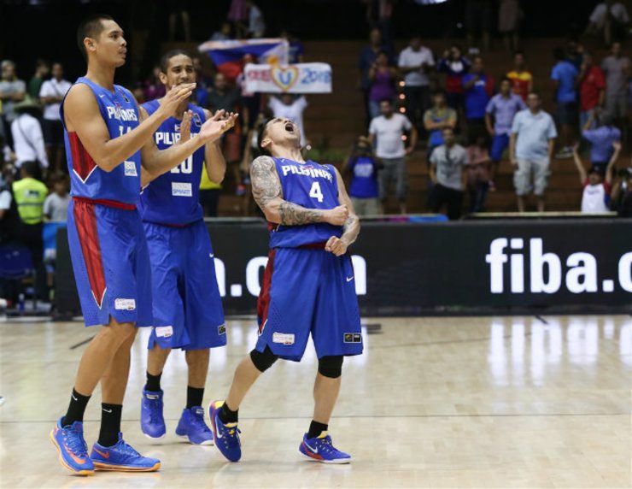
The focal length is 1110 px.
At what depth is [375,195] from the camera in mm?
17641

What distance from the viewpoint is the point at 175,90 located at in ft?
20.0

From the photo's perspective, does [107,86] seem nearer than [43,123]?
Yes

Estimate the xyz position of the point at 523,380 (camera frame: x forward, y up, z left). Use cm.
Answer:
(923, -114, -173)

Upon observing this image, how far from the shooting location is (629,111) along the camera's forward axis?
22.6m

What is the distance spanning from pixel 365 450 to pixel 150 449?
1354 millimetres

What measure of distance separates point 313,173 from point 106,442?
198 cm

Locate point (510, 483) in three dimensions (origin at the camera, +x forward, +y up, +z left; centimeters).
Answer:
(582, -125, -102)

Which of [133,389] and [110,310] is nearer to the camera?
[110,310]

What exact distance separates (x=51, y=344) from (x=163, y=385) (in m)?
3.32

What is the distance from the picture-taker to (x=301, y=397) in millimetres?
8594

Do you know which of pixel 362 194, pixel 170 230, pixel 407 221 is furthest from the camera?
pixel 362 194

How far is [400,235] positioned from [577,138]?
8.75m

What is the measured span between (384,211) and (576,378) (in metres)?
10.6

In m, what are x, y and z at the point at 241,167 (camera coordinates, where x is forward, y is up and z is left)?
(20.50, 1.42, 1.38)

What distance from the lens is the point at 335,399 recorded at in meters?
6.55

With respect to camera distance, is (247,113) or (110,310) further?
(247,113)

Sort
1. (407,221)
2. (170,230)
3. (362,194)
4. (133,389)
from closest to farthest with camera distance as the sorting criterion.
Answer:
(170,230)
(133,389)
(407,221)
(362,194)

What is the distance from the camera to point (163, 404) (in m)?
8.09

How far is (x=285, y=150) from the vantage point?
677cm

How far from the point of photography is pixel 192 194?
7.26m

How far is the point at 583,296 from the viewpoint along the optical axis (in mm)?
14211

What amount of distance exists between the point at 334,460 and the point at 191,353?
55.0 inches
